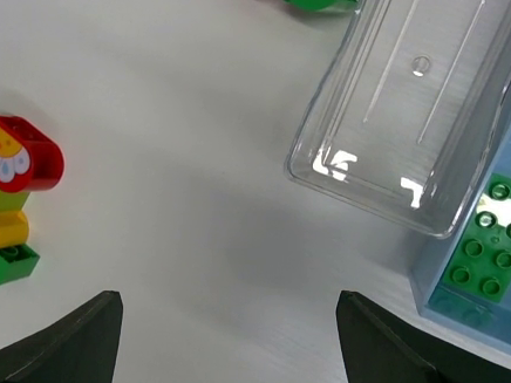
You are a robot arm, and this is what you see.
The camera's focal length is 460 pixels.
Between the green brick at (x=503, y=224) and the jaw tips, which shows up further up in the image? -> The green brick at (x=503, y=224)
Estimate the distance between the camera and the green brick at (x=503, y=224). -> Approximately 23.6 cm
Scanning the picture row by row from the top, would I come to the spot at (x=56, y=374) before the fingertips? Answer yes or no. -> No
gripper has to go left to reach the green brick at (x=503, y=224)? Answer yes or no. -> No
